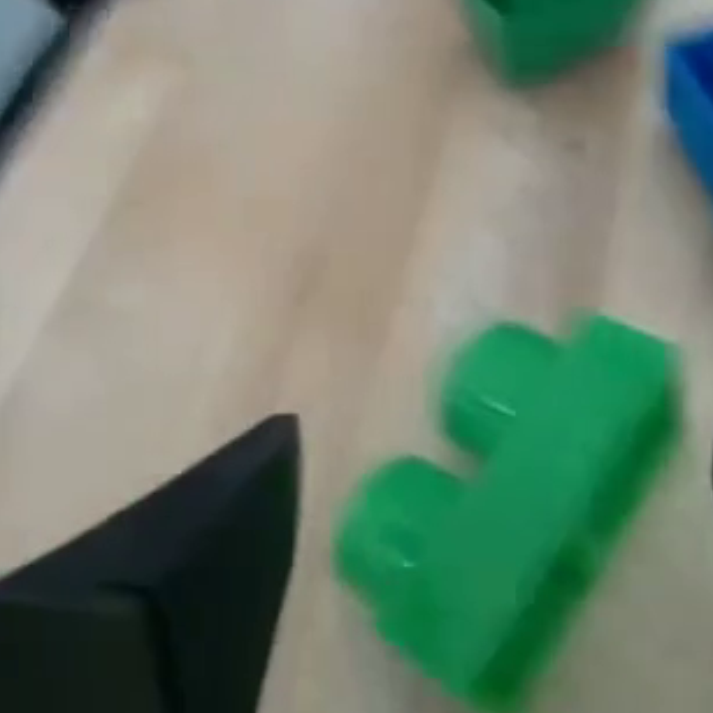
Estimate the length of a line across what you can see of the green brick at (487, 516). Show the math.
Actual size ≈ 6.0 cm
Opposite edges: (408, 654), (603, 318)
Size in the image = √((603 − 408)² + (654 − 318)²) = 388 px
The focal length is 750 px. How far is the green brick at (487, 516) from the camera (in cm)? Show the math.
Depth = focal length × actual size ÷ size in the image = 750 × 6.0 ÷ 388 = 11.6 cm
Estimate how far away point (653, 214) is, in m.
0.172
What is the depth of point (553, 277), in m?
0.168
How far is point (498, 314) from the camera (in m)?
0.166
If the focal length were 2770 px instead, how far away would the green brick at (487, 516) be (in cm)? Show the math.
Depth = focal length × actual size ÷ size in the image = 2770 × 6.0 ÷ 388 = 42.8 cm
